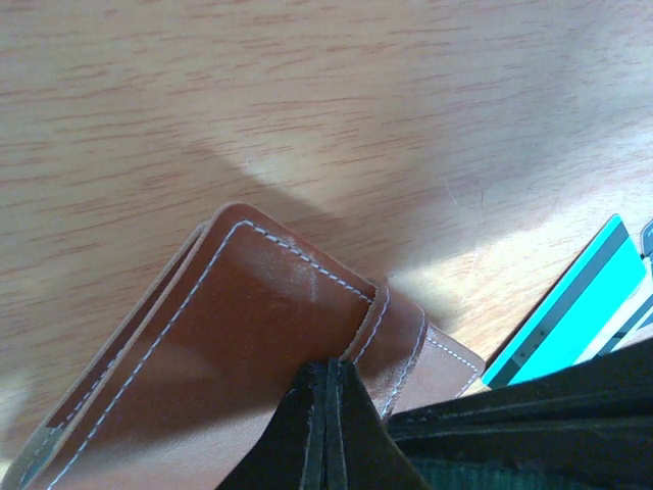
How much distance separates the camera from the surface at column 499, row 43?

3.8 inches.

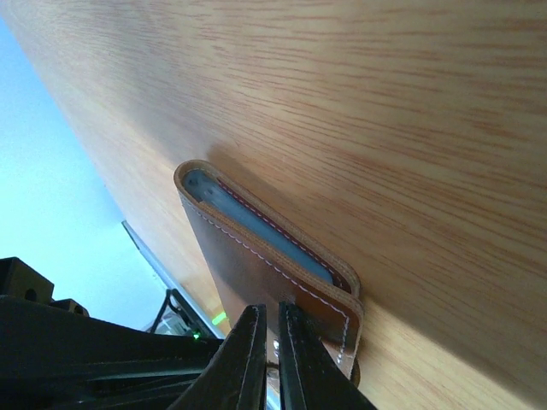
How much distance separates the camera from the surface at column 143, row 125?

6.3 inches.

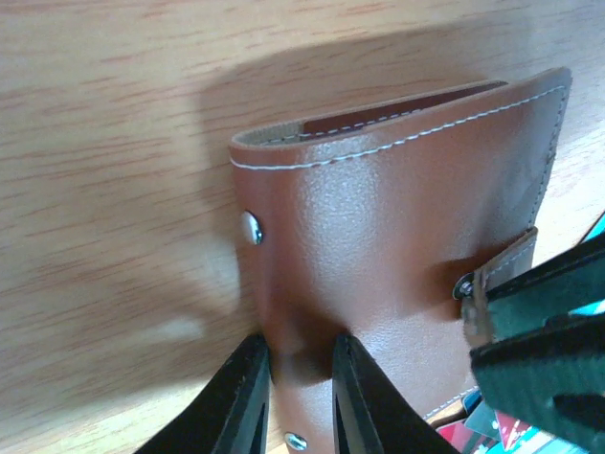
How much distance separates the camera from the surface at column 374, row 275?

3.3 inches.

